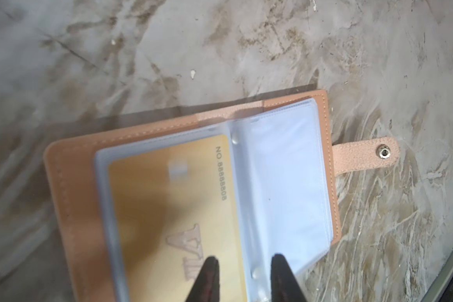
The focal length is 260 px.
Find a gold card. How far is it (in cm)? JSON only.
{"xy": [173, 185], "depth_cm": 11.1}
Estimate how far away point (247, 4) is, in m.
0.150
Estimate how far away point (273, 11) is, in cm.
16.2
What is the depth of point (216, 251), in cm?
12.4
